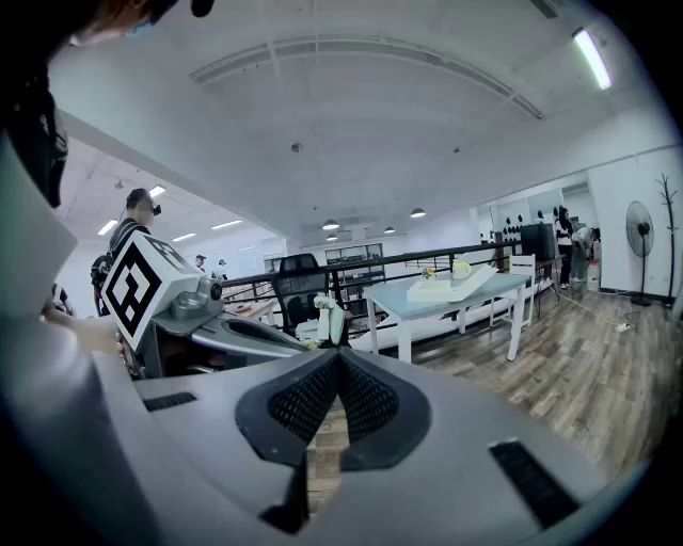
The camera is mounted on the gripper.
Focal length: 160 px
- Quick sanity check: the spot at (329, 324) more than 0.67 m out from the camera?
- Yes
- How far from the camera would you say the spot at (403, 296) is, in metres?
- ~1.01 m
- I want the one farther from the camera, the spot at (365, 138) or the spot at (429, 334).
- The spot at (365, 138)
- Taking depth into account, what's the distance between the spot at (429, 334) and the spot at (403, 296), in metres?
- ~1.12 m
